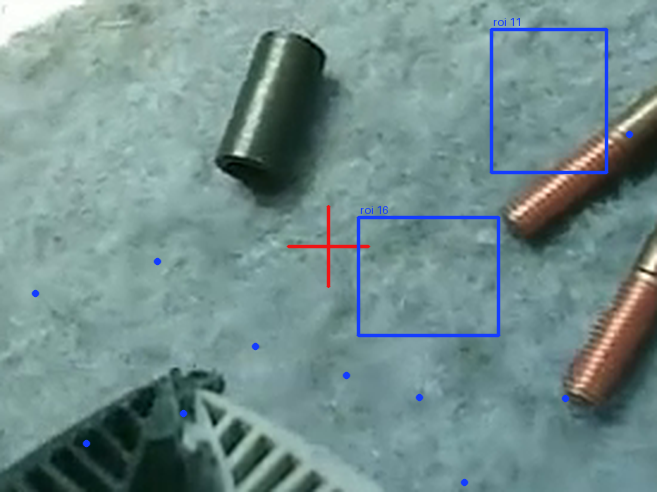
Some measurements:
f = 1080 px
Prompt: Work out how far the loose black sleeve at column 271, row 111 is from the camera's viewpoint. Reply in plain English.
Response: 25.1 cm or so.

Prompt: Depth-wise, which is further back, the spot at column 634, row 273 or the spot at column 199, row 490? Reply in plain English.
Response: The spot at column 634, row 273 sits farther back.

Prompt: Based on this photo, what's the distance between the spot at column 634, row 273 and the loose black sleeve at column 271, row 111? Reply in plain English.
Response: Roughly 8.8 cm.

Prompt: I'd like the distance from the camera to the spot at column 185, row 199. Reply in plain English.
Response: 26.3 cm or so.

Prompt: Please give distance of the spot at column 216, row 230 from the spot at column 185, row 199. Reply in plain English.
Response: Straight line: 1.2 cm.

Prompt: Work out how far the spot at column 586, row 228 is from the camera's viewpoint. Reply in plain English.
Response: Its depth is about 23.9 cm.

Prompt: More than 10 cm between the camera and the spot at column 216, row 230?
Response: yep

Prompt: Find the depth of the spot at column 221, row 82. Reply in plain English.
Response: It's roughly 27.4 cm from the lens.

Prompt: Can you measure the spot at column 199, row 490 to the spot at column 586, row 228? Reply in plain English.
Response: Roughly 14.5 cm in a straight line.

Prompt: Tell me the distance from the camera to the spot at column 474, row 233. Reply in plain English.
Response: The camera is 24.4 cm from the spot at column 474, row 233.

